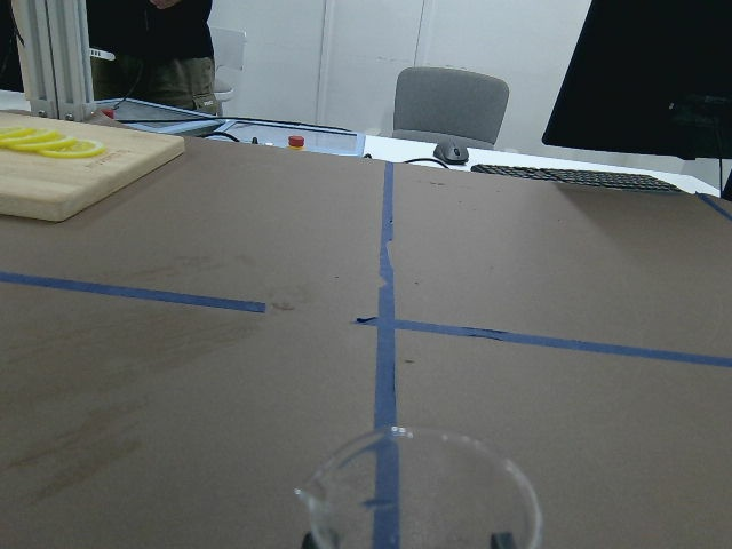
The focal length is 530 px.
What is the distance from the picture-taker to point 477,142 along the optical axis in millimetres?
2095

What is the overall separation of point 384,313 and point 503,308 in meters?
0.082

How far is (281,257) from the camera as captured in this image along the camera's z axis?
1.235ft

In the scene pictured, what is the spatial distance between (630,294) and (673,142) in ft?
1.630

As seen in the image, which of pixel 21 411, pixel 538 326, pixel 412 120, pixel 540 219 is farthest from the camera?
pixel 412 120

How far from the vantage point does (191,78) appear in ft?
5.230

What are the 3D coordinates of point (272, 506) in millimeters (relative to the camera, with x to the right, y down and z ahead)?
(-34, 83, 187)

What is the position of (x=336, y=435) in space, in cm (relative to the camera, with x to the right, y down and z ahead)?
(-1.3, 6.9, 22.3)

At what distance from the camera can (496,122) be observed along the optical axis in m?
2.078

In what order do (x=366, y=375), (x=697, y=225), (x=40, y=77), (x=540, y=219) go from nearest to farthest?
(x=366, y=375) → (x=540, y=219) → (x=697, y=225) → (x=40, y=77)

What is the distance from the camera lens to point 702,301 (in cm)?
39.6

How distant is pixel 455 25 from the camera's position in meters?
2.342

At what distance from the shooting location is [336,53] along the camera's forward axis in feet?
7.859

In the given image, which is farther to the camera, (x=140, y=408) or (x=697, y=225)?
(x=697, y=225)

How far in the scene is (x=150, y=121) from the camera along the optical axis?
3.367 ft

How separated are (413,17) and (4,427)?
245.6 centimetres

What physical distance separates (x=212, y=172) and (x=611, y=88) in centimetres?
52.3

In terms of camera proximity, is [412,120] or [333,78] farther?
[333,78]

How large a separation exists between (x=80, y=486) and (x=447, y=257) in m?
0.294

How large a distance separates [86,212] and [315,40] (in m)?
2.204

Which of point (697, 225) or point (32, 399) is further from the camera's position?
point (697, 225)

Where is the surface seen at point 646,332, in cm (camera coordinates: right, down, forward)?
(18.0, 3.8, 34.0)

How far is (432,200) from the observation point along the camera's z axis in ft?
1.783
